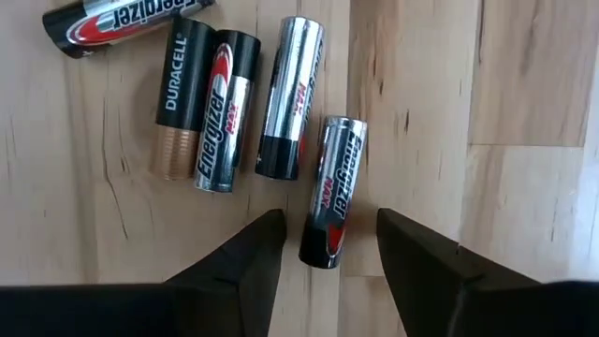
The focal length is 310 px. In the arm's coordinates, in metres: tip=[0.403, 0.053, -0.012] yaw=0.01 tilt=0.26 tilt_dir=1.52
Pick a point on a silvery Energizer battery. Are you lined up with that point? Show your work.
Silvery Energizer battery: pixel (343, 131)
Spot straight below the gripper: (336, 222)
Gap right in the picture ≈ 0.000 m
Gap up in the picture ≈ 0.032 m
Picture right, in the arm's axes = (cos(yaw), sin(yaw)) = (cos(0.01), sin(0.01)) = (1.000, 0.010)
Picture up, in the arm's axes = (-sin(yaw), cos(yaw)) = (-0.010, 1.000)
Move = gap right × picture right + gap up × picture up = 0.000 × (1.000, 0.010) + 0.032 × (-0.010, 1.000) = (0.000, 0.032) m
Goal = tip + move = (0.403, 0.053) + (0.000, 0.032) = (0.403, 0.085) m
Length of the move = √(0.000² + 0.032²) = 0.032 m
Lined up (within 0.02 m)? 0.032 ≥ 0.02, so no
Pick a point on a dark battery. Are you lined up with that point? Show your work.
Dark battery: pixel (190, 47)
Spot straight below the gripper: (336, 222)
Gap right in the picture ≈ -0.043 m
Gap up in the picture ≈ 0.055 m
Picture right, in the arm's axes = (cos(yaw), sin(yaw)) = (cos(0.01), sin(0.01)) = (1.000, 0.010)
Picture up, in the arm's axes = (-sin(yaw), cos(yaw)) = (-0.010, 1.000)
Move = gap right × picture right + gap up × picture up = -0.043 × (1.000, 0.010) + 0.055 × (-0.010, 1.000) = (-0.044, 0.055) m
Goal = tip + move = (0.403, 0.053) + (-0.044, 0.055) = (0.359, 0.108) m
Length of the move = √((-0.044)² + 0.055²) = 0.070 m
Lined up (within 0.02 m)? 0.070 ≥ 0.02, so no
